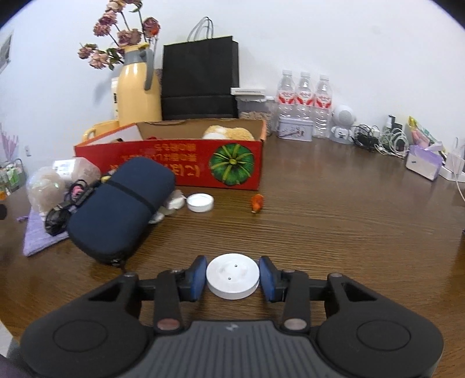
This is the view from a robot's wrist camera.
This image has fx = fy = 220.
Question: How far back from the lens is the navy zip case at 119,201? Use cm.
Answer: 19.0 cm

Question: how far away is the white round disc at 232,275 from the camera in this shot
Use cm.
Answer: 13.6 cm

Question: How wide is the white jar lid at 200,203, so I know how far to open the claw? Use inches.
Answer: 1.3 in

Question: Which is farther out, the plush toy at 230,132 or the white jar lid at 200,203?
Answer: The plush toy

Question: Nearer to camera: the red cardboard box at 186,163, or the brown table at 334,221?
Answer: The brown table

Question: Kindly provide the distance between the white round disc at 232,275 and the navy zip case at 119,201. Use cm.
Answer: 13.3 cm

